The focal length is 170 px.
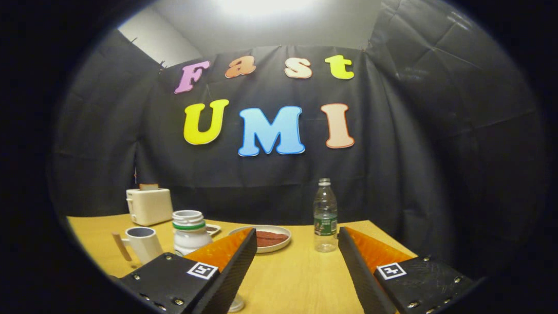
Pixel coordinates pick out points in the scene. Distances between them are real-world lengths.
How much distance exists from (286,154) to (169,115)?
99.6 centimetres

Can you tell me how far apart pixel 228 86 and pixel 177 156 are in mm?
655

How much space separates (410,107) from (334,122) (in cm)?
45.3

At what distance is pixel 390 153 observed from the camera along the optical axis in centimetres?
76.3

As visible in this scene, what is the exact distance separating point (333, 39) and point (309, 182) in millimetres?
1337

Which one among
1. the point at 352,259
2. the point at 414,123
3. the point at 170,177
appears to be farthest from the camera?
the point at 170,177

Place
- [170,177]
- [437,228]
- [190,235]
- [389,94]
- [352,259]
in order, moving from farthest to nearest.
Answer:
[170,177], [389,94], [437,228], [190,235], [352,259]

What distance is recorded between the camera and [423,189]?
0.523 m

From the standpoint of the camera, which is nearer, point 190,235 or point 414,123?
point 190,235

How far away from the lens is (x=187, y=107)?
1080 mm

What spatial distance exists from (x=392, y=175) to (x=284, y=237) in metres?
0.667

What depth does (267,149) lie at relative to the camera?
93.9cm

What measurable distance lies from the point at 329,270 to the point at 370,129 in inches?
35.02

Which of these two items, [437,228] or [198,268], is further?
[437,228]

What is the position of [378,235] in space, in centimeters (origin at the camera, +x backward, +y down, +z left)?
(-40.4, 28.3, -30.2)

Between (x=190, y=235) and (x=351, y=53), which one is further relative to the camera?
(x=351, y=53)

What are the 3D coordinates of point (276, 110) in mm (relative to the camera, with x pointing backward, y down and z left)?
(-982, -323, 23)

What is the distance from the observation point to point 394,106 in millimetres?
743

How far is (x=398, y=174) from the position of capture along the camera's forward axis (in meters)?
0.711

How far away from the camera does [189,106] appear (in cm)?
108.0

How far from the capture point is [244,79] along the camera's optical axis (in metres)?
1.060

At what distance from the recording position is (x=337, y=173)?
873 millimetres

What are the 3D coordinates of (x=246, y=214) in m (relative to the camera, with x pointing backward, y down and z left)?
(-0.884, 0.361, 0.191)
